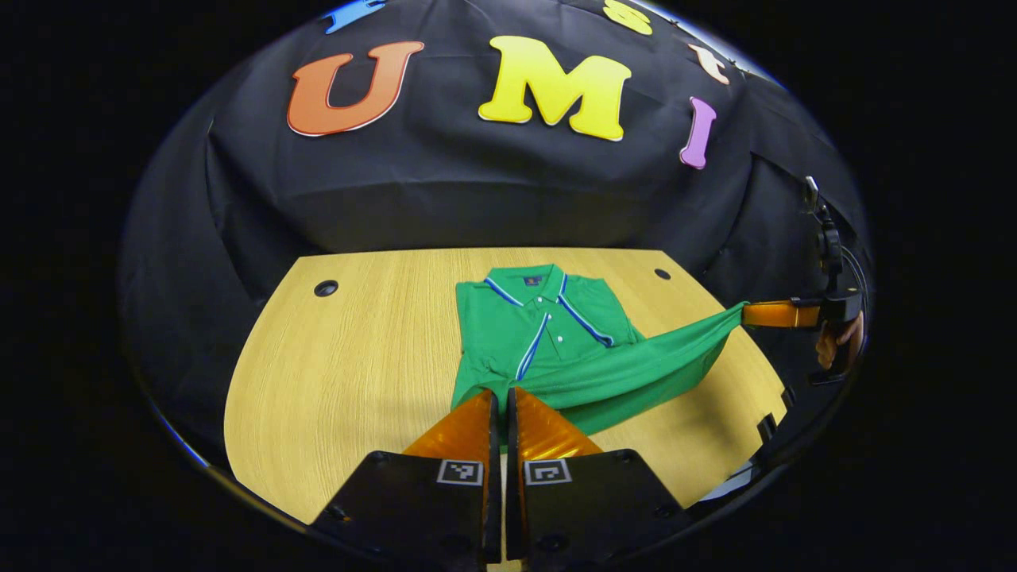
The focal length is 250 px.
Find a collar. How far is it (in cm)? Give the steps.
Location: (506, 280)
Edge pixels: (492, 288), (566, 282)
Span in pixels = √((566 - 492)² + (288 - 282)²) = 74 px
True span ≈ 15.5 cm
Distance = focal length × true span / span in pixels = 250 × 15.5 / 74 = 52.4 cm
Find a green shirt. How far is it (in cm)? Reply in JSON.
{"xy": [552, 340], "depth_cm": 38.3}
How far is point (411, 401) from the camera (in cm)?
27.3
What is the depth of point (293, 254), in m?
0.48
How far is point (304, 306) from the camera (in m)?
0.38
